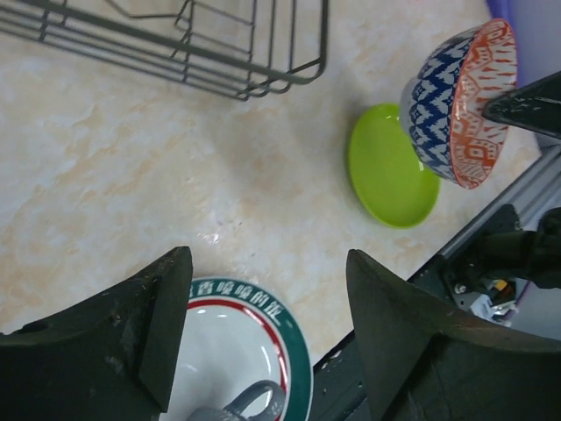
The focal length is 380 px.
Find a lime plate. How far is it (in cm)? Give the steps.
Position in the image: (395, 184)
Opposite edges: (359, 119), (418, 223)
Apparent size = √((418 − 359)² + (223 − 119)²) = 120 px
Physical size ≈ 14.7 cm
Distance from the camera = focal length × physical size / apparent size = 380 × 14.7 / 120 = 46.5 cm
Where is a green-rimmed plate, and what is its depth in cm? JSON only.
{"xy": [243, 346], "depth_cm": 34.8}
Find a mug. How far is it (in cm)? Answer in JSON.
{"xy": [240, 403], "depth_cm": 31.0}
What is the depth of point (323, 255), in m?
0.408
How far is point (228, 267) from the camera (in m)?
0.355
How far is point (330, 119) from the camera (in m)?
0.430
